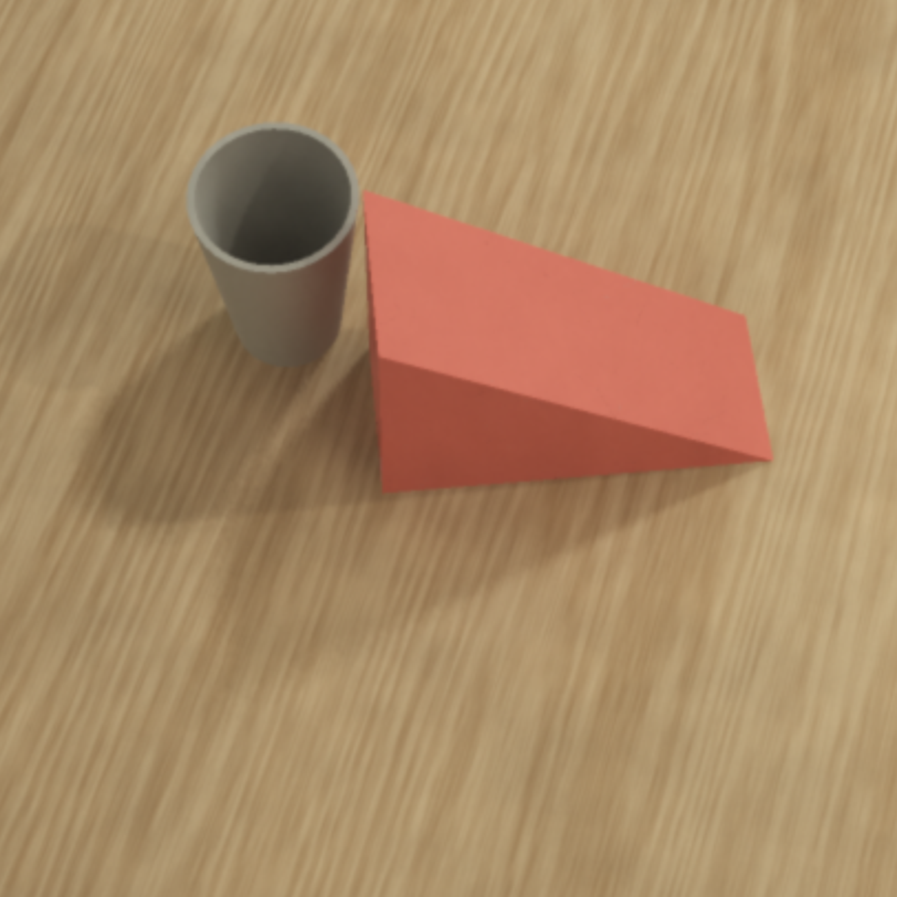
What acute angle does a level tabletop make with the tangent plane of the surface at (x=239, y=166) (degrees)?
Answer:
84°
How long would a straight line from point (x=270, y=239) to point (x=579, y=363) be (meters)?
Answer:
0.15 m
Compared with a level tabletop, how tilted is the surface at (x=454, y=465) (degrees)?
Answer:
90°
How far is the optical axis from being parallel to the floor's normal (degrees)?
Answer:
22°
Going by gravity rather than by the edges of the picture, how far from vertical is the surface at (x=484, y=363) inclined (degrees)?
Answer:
51°
